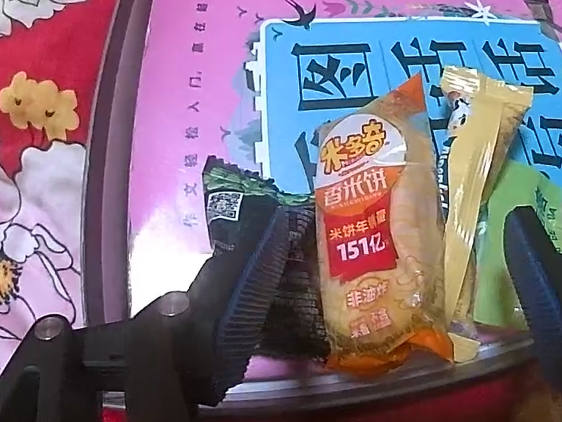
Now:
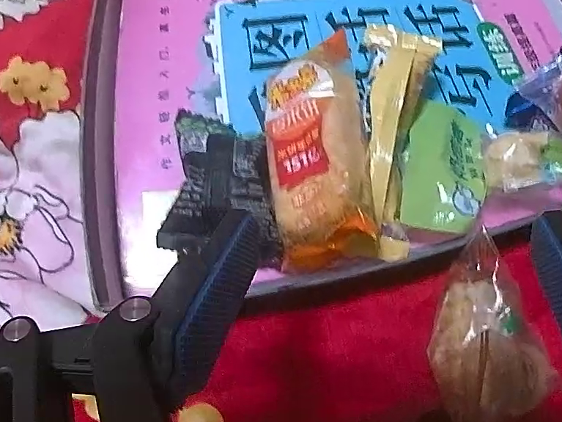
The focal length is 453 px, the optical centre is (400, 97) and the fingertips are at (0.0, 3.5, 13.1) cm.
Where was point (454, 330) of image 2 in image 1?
out of view
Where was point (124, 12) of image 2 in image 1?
[152, 25]
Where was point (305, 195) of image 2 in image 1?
[364, 294]
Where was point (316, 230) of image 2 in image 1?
[375, 341]
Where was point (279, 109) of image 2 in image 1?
[334, 174]
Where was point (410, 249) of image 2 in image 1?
[480, 349]
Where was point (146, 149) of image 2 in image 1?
[167, 198]
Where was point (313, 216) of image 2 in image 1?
[373, 326]
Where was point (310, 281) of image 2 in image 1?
[363, 395]
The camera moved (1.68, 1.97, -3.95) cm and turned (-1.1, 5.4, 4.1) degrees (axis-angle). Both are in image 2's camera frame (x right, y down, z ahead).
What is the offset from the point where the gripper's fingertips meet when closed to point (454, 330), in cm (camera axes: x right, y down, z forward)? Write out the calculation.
Same point in image 1: out of view, so can't triangulate
Estimated depth ≈ 14.1 cm
Right of the camera ≈ 1.9 cm
Down from the camera ≈ 8.1 cm
Offset = (right, down, depth) - fingertips = (1.9, 8.1, 14.1) - (0.0, 3.5, 13.1) = (1.9, 4.6, 1.0) cm
If I closed now, would that point be between the fingertips? no
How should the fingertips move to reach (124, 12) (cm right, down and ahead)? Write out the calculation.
Same point in image 1: (152, 25)
Lens distortion: too large to triangulate
Estimated depth ≈ 22.1 cm
Right of the camera ≈ -15.7 cm
Down from the camera ≈ -4.9 cm
Offset = (right, down, depth) - fingertips = (-15.7, -4.9, 22.1) - (0.0, 3.5, 13.1) = (-15.7, -8.4, 9.0) cm
If I closed now, would that point be between the fingertips? no
